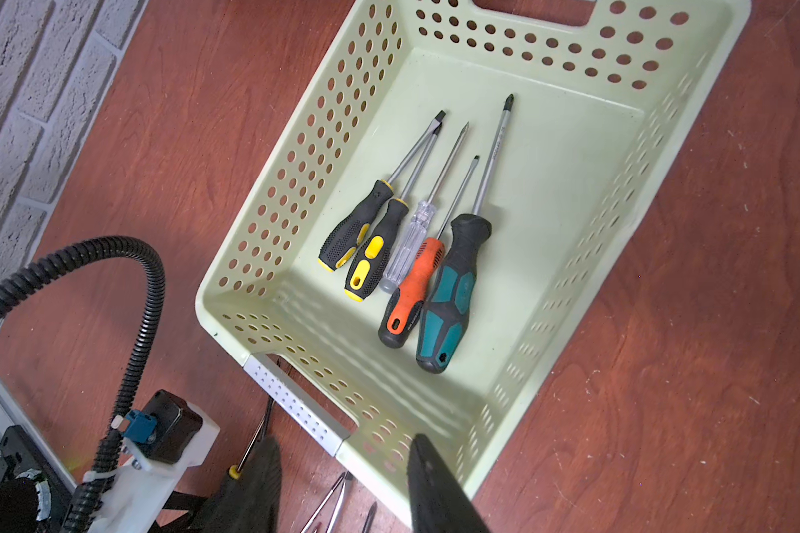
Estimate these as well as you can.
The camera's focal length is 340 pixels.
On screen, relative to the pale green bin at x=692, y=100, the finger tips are lower.
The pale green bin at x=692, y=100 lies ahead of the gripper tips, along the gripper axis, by 4.5 inches.
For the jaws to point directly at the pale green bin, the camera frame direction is up.
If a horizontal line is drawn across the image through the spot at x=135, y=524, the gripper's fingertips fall above it.
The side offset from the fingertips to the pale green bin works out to 6.3 inches to the right.
